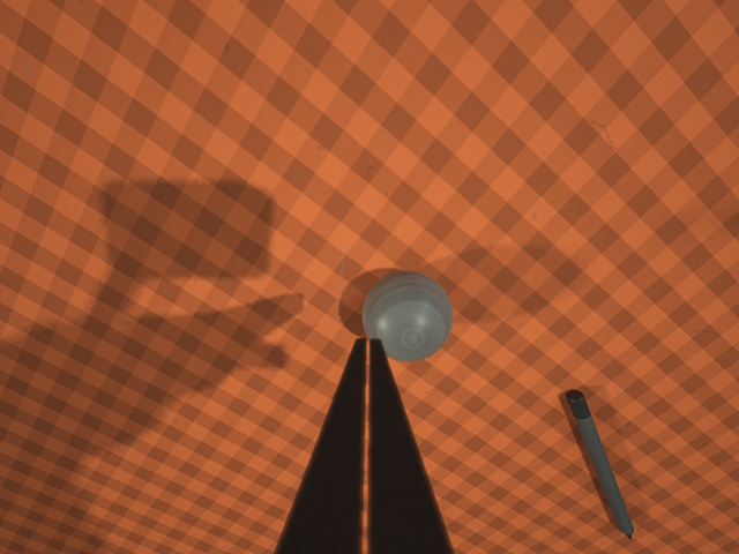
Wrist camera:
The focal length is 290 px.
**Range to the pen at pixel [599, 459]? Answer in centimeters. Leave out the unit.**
17.5

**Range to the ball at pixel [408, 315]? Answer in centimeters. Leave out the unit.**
11.2

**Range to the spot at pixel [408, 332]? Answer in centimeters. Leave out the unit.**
11.2

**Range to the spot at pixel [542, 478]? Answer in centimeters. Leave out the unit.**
19.2

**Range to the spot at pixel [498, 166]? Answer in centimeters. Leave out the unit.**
12.9

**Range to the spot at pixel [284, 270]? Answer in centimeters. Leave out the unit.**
14.5

